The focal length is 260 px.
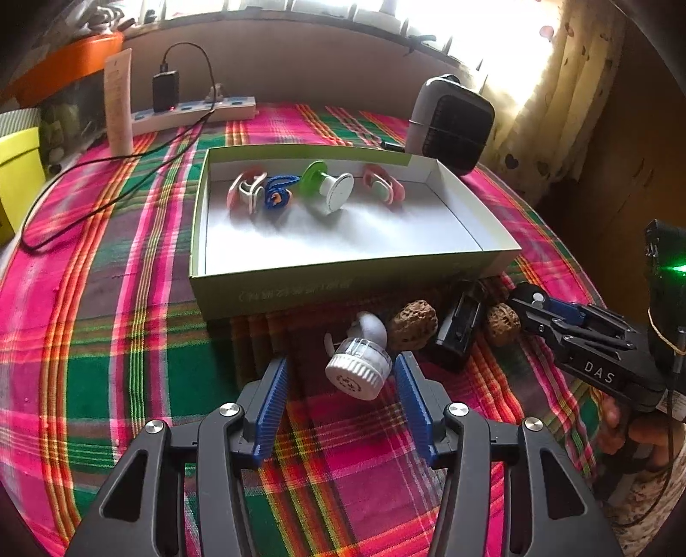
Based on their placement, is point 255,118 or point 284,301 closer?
point 284,301

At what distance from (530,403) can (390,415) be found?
111mm

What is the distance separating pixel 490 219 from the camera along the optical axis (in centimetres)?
21.4

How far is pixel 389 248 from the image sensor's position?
0.647 feet

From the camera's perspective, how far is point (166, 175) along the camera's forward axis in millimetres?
202

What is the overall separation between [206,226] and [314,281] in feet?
0.330

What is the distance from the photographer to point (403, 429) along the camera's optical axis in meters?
0.118

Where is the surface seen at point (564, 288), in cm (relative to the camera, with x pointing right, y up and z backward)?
(27.5, 0.3, -24.4)

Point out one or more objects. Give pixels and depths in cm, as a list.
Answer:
- box (343, 274): 13.5 cm
- white-capped bottle (359, 368): 10.7 cm
- counter (128, 342): 10.8 cm

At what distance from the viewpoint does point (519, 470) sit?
49 millimetres

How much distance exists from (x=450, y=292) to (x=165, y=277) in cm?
18.5

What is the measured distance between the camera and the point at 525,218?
33.4 centimetres

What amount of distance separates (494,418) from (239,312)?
0.533ft

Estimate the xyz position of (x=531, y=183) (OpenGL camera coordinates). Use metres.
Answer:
(0.643, 0.368, -0.676)

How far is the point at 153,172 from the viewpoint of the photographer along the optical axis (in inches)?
7.72

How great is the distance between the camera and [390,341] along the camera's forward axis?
13.3 cm

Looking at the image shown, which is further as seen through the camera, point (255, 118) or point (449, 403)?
point (255, 118)

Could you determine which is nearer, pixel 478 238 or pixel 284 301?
pixel 284 301
